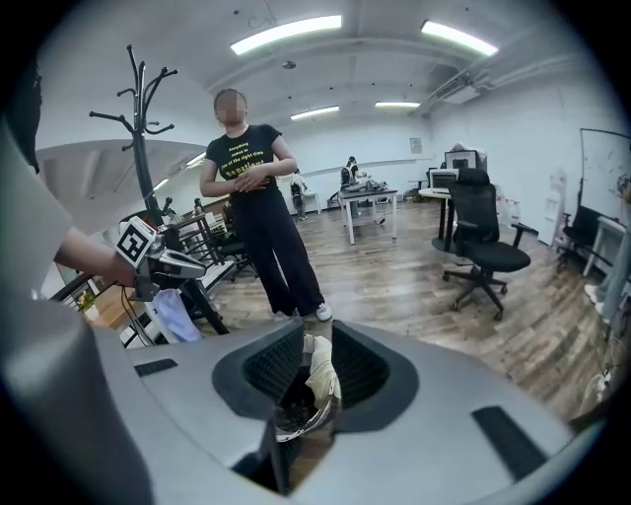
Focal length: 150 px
(1) the point at [333, 239] further from lens than the point at [294, 127]
Solution: No.
(2) the point at [421, 154] further from lens than the point at [323, 244]
Solution: Yes.
(3) the point at [201, 242] further from lens than the point at [296, 305]
Solution: Yes.
(4) Are the camera and the point at [245, 223] separated by more than 0.5 m?
Solution: Yes.
